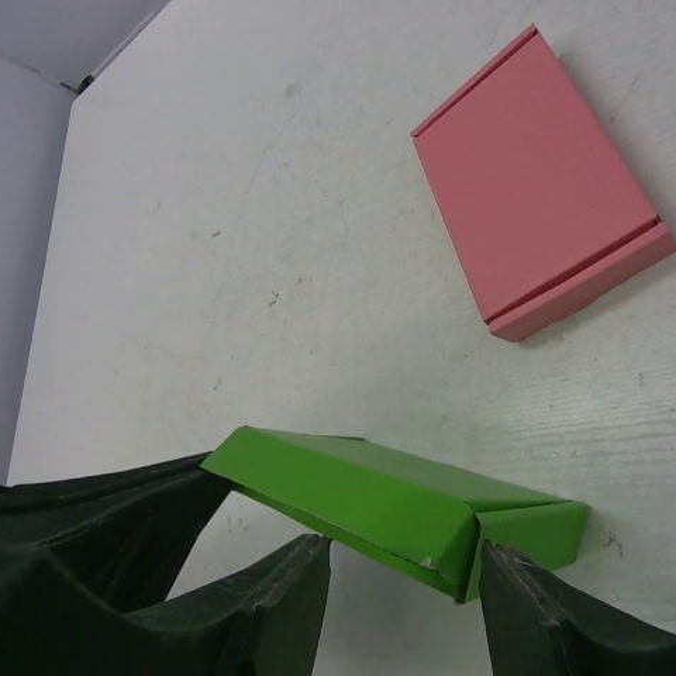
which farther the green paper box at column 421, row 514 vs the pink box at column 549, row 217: The pink box
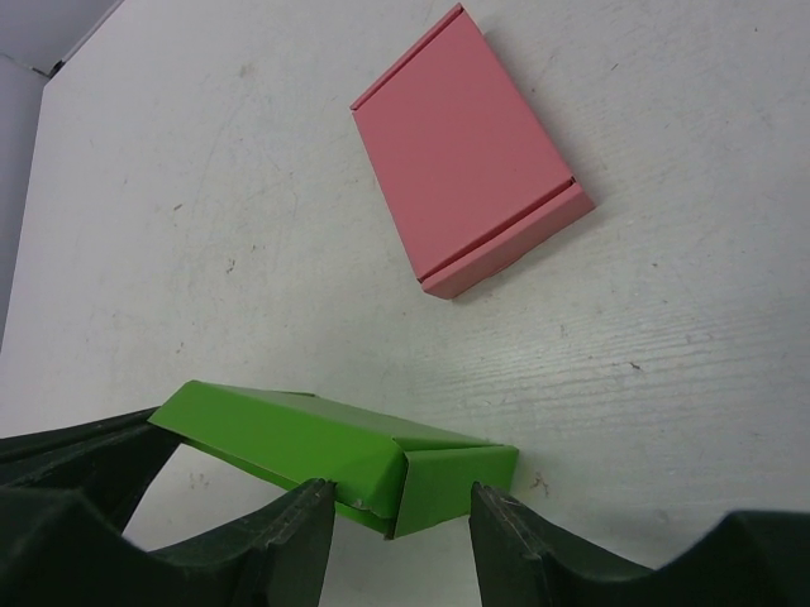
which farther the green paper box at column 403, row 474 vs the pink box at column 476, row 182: The pink box
